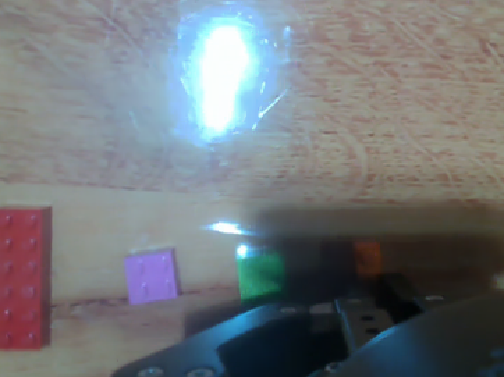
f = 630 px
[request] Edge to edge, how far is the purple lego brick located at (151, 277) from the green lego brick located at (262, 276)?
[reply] 21 millimeters
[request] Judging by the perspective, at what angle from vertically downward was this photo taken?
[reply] 5 deg
